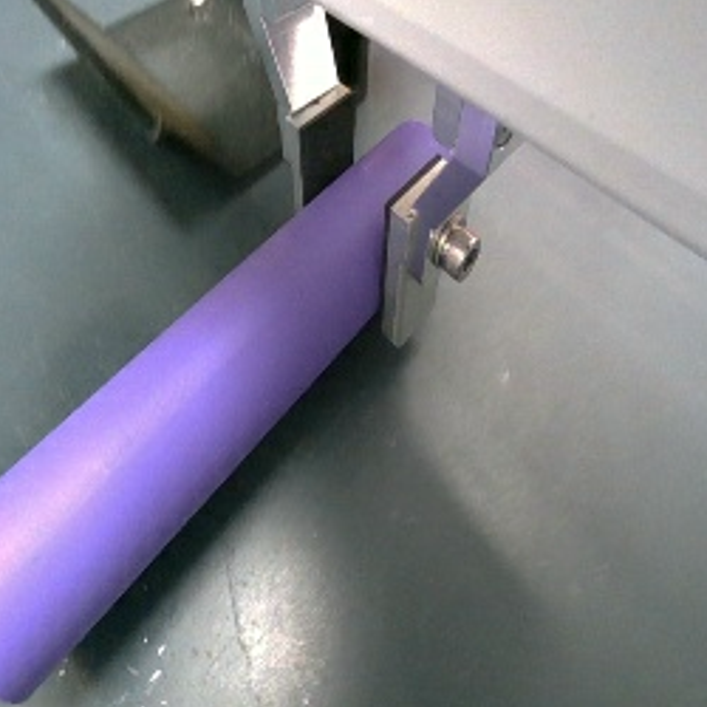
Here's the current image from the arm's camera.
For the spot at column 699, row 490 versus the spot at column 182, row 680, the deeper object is the spot at column 699, row 490.
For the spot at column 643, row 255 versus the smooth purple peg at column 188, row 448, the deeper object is the spot at column 643, row 255.
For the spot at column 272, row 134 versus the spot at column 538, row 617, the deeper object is the spot at column 272, row 134.
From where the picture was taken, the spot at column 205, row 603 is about twelve centimetres away.
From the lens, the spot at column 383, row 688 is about eleven centimetres away.
